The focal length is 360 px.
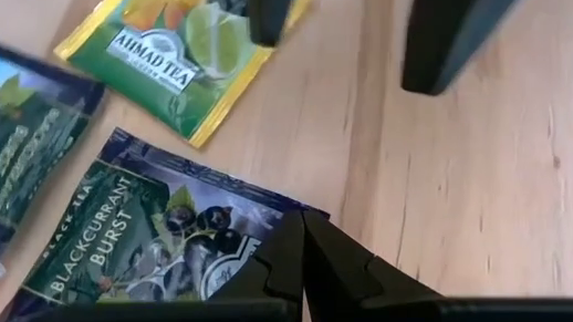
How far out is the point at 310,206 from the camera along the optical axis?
0.115 metres

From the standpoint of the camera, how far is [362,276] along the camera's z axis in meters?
0.068

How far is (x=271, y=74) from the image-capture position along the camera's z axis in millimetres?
127

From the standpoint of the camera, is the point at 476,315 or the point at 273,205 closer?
the point at 476,315

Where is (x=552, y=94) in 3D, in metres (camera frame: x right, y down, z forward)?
(0.092, -0.023, 0.128)

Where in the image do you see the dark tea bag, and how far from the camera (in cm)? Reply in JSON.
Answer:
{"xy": [150, 239], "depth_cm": 10.7}

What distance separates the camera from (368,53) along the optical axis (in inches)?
5.14

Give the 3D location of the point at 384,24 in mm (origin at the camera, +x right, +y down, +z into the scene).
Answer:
(36, -50, 134)

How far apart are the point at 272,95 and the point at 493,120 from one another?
0.075 meters

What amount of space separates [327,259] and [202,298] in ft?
0.150

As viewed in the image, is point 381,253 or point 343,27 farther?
point 343,27

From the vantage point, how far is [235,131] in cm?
12.1

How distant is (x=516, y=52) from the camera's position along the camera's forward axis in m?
0.132

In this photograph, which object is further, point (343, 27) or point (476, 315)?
point (343, 27)

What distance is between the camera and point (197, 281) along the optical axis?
10.4 cm

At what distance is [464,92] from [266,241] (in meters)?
0.090

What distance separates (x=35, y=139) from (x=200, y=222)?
2.43 inches

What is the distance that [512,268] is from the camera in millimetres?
112
